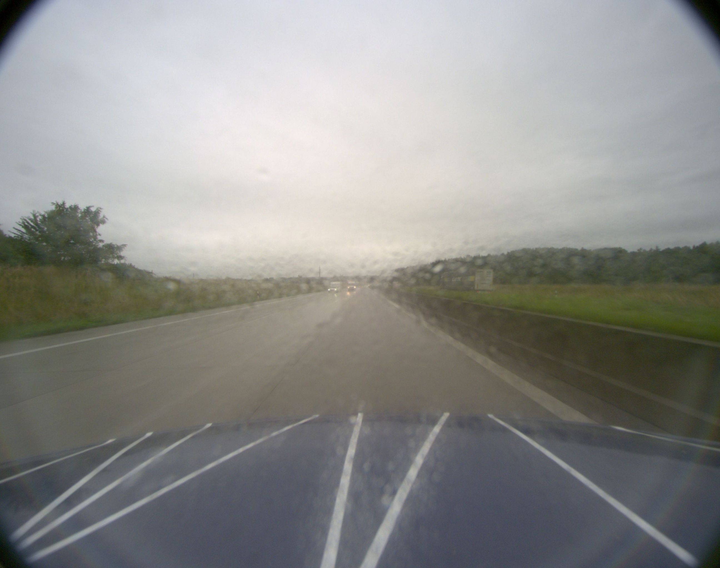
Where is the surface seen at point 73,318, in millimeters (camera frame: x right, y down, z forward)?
(-15117, 1652, 13269)

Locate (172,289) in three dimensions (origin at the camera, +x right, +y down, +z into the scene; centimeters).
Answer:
(-1733, 28, 2316)

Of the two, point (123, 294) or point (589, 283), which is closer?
point (123, 294)

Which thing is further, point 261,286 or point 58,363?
point 261,286

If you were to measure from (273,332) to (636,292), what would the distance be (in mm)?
35229

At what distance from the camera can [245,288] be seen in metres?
36.6

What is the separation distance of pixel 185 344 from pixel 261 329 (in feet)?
8.75

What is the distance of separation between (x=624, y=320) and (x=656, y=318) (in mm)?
498

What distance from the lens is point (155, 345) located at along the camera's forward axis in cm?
762

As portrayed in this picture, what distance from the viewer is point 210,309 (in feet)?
62.7

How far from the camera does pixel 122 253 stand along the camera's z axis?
3474 cm

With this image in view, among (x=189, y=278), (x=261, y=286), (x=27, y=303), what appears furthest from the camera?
(x=261, y=286)

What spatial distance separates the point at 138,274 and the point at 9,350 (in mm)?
17168

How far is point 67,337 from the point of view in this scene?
374 inches

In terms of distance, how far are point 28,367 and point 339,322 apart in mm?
8436

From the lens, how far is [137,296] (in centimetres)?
1889

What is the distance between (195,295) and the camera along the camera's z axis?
2470 centimetres

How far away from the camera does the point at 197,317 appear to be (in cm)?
1469

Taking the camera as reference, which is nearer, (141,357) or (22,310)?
(141,357)

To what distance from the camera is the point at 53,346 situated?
26.1 feet

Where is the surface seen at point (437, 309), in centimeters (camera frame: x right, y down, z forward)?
(310, 93, 1025)

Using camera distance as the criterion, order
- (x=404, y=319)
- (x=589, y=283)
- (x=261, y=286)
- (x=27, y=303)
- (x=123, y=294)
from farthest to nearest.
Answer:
(x=261, y=286), (x=589, y=283), (x=123, y=294), (x=27, y=303), (x=404, y=319)

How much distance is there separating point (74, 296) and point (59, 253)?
24.7 meters
